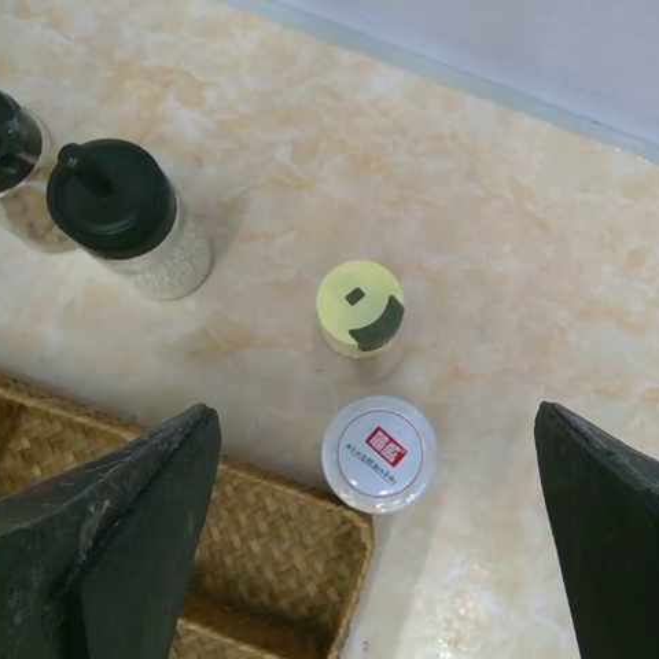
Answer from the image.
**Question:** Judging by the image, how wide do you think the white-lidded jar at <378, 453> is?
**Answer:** about 5.9 cm

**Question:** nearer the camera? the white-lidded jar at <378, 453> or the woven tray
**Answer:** the white-lidded jar

